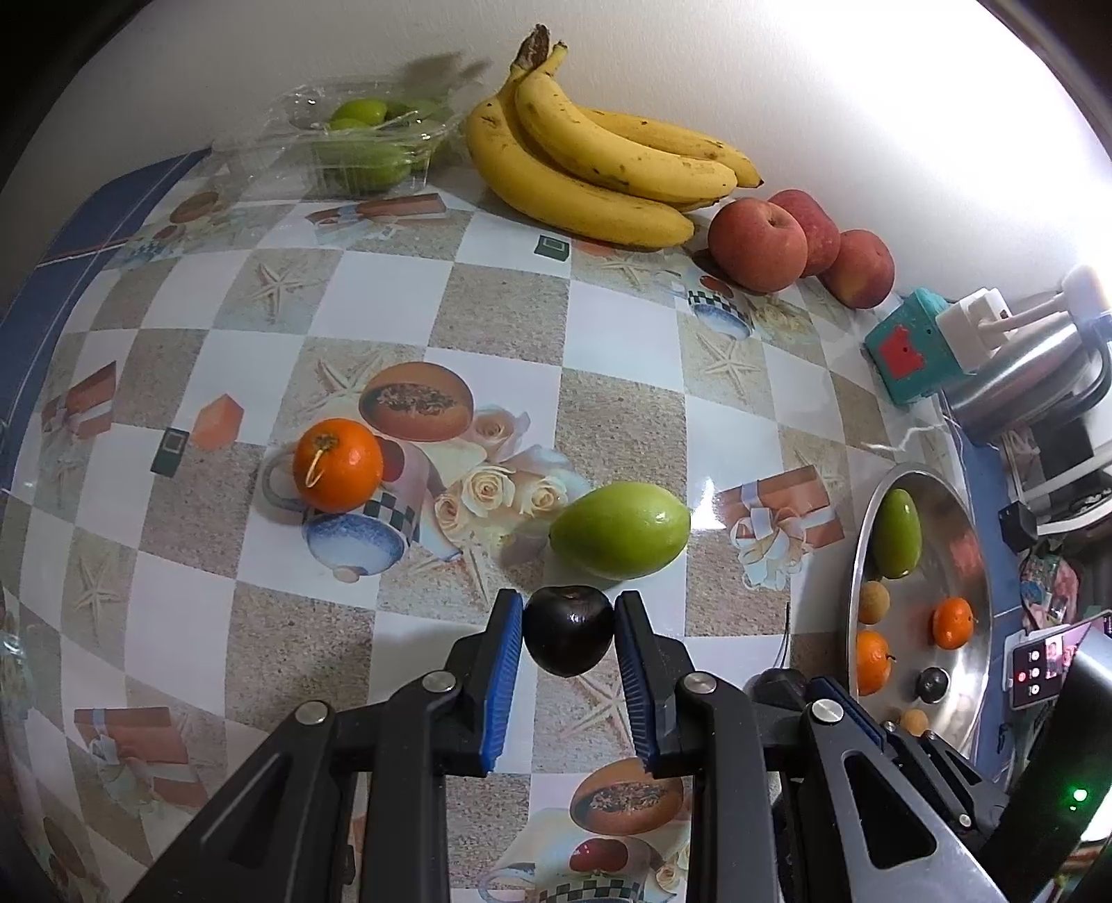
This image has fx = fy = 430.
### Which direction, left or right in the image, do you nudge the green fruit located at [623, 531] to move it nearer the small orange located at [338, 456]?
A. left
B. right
A

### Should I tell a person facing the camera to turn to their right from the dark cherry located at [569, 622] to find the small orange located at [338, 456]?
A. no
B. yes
B

